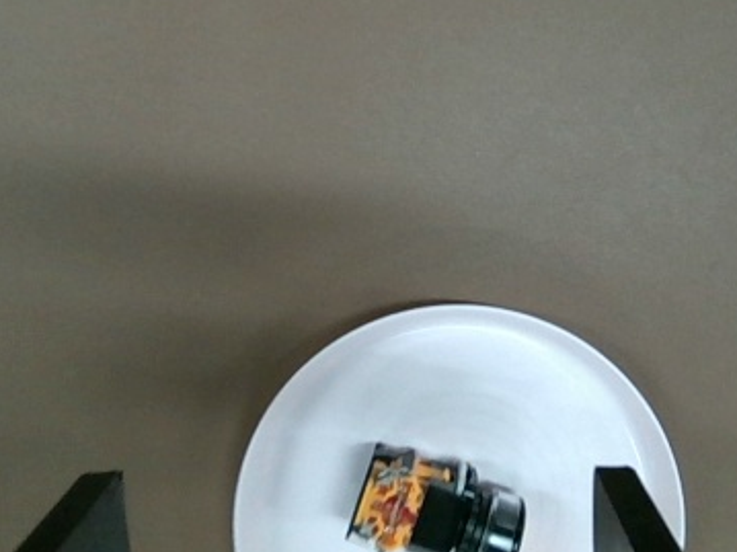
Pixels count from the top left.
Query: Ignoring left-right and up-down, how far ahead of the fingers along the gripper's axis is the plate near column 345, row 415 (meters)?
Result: approx. 0.166 meters
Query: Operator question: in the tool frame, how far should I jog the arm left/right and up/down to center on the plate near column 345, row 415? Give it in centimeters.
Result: 1.5 centimeters left, then 5.3 centimeters down
